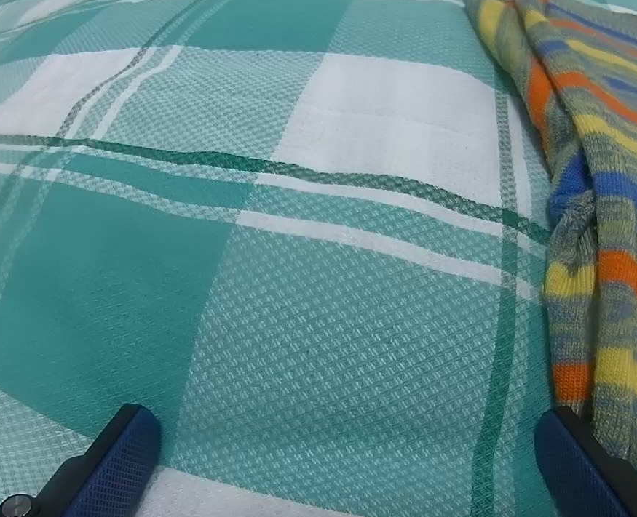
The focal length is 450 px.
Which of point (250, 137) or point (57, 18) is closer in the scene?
point (250, 137)

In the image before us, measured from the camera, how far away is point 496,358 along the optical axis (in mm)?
93

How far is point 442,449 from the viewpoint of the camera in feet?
0.265

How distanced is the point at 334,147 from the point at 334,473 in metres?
0.097

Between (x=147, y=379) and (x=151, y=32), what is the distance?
20.1cm

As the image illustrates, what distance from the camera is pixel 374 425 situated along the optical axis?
3.35 inches

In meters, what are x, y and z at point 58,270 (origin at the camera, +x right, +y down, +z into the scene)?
(-0.075, 0.003, 0.113)

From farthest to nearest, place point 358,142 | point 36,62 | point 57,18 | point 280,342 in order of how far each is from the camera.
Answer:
point 57,18
point 36,62
point 358,142
point 280,342

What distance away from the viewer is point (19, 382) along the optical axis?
9.2cm

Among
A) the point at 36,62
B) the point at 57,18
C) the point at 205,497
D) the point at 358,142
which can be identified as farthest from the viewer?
the point at 57,18

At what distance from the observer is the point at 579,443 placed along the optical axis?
0.238 ft

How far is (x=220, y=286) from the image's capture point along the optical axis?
0.107 metres

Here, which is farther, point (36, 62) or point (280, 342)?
point (36, 62)

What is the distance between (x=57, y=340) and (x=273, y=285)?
2.29 inches

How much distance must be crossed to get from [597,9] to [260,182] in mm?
256

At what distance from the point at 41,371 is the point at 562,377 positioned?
0.414 feet

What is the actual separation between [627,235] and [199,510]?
0.408 feet

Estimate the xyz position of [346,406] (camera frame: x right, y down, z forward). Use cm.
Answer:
(0.6, 3.0, 8.8)

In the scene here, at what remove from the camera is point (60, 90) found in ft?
0.607

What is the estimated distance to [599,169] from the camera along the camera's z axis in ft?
0.369

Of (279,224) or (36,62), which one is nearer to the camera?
(279,224)

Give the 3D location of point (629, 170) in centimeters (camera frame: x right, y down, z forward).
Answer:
(9.7, -2.9, 11.5)

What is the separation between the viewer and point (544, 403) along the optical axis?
3.47 inches
